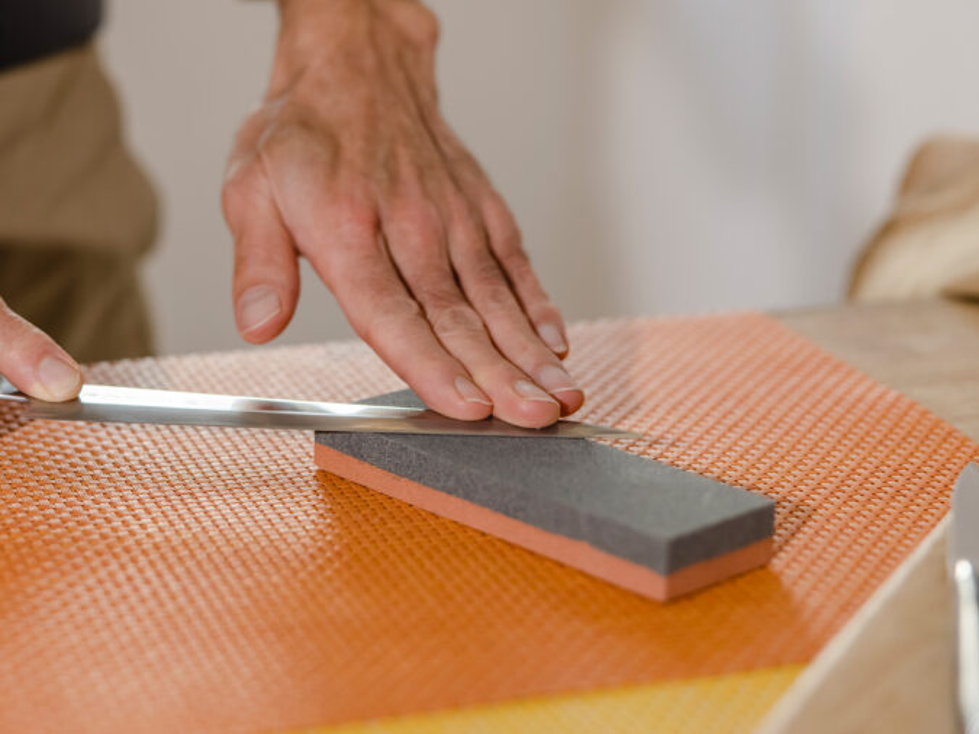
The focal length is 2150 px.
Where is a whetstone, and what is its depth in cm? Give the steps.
Location: (570, 501)
Opposite edges: (315, 443), (770, 550)
Apparent span = √((770 - 315)² + (550 - 443)²) = 467 px
True span ≈ 14.5 cm
Distance = focal length · true span / apparent span = 2150 · 14.5 / 467 = 66.8 cm
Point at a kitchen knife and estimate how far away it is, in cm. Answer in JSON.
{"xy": [189, 408], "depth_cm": 74.9}
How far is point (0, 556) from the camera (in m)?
0.674
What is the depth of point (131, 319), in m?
1.073
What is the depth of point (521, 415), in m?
0.726
